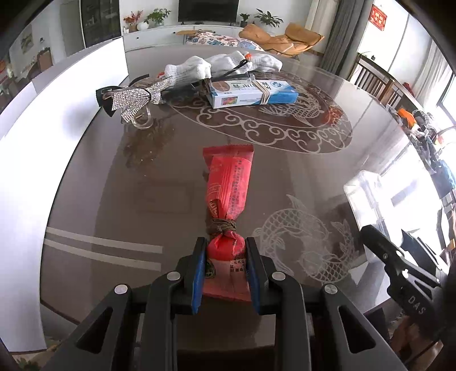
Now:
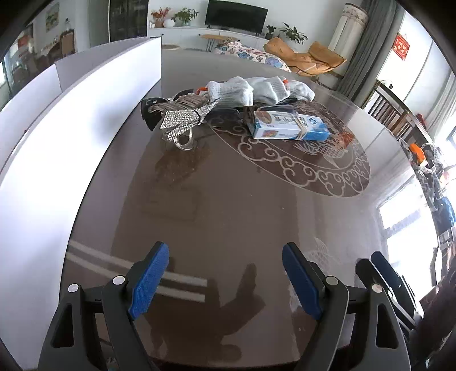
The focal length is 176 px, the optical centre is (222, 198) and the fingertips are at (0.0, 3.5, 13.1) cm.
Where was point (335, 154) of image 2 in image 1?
[307, 115]
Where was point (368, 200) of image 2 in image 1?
[354, 158]
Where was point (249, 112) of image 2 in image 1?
[205, 84]
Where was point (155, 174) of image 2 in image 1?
[125, 159]
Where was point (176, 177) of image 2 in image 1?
[144, 157]
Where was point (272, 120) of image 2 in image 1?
[230, 88]
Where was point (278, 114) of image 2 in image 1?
[238, 82]
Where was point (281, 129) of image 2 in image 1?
[240, 95]
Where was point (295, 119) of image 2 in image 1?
[256, 84]
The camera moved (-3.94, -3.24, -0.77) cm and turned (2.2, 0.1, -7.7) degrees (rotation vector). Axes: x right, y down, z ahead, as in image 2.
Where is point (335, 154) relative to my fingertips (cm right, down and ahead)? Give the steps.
Match in image 1: (307, 115)
Lens distortion: too large to triangulate
Estimated depth ~ 25.9 cm
Right of the camera ~ 19.9 cm
Down from the camera ~ -7.7 cm
Offset = (right, down, depth) - fingertips = (19.9, -7.7, 25.9) - (0.0, 3.5, 13.1) = (19.9, -11.2, 12.8) cm
Between the fingers? no
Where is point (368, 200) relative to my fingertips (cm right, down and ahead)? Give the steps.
Match in image 1: (354, 158)
Lens distortion: too large to triangulate
Estimated depth ~ 22.1 cm
Right of the camera ~ 24.6 cm
Down from the camera ~ 0.4 cm
Offset = (right, down, depth) - fingertips = (24.6, 0.4, 22.1) - (0.0, 3.5, 13.1) = (24.6, -3.1, 9.0) cm
Between the fingers? no
